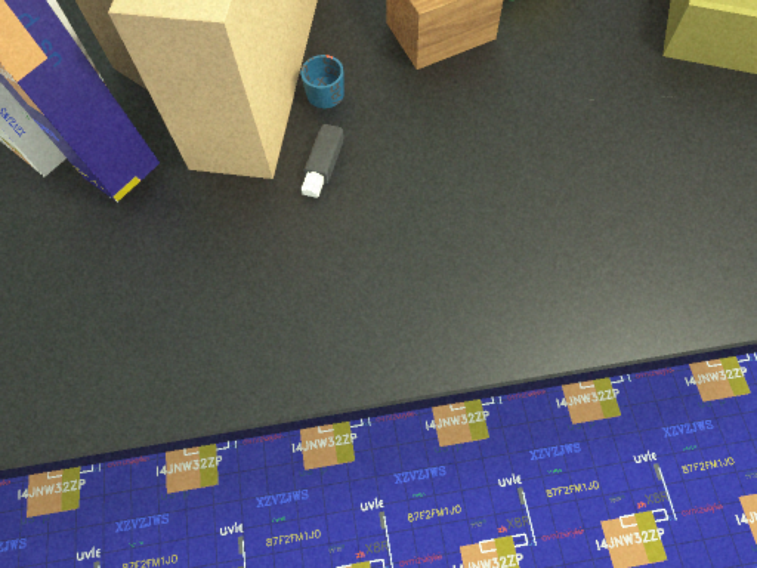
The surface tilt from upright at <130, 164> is 12°.
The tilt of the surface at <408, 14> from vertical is 1°.
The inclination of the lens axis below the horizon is 66°.
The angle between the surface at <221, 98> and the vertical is 0°.
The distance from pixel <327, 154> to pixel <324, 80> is 8 centimeters.
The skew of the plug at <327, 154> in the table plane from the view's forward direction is 19°.
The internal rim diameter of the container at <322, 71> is 3 centimeters.
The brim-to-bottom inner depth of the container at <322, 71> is 2 centimeters.
